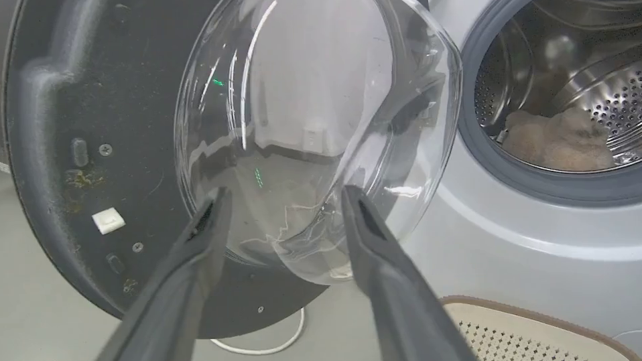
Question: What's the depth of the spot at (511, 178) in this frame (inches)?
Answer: 20.5 in

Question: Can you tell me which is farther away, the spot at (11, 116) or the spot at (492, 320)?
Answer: the spot at (492, 320)

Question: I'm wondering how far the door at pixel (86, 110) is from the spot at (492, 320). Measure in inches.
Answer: 24.3 in

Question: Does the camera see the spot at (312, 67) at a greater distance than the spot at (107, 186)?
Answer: yes

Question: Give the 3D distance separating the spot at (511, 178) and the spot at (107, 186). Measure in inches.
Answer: 21.1 in

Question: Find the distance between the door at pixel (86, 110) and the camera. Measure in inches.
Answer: 7.0 in

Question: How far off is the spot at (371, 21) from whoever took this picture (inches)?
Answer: 10.9 in

